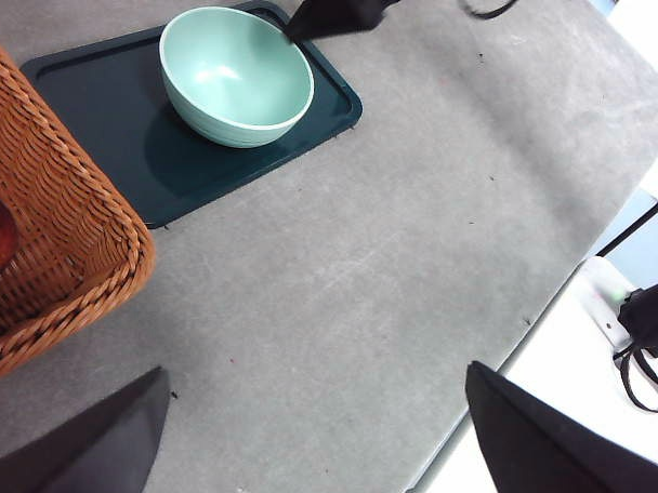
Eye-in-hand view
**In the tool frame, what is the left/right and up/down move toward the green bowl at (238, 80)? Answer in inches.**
left by 2.9 / up by 2.6

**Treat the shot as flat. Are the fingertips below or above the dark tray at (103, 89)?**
below

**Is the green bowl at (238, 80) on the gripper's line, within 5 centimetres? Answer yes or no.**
no

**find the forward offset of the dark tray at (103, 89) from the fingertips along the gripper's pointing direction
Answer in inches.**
12.3

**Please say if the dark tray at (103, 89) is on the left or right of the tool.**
left

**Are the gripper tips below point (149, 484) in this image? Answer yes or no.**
no

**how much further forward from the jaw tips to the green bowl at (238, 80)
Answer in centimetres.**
36.6

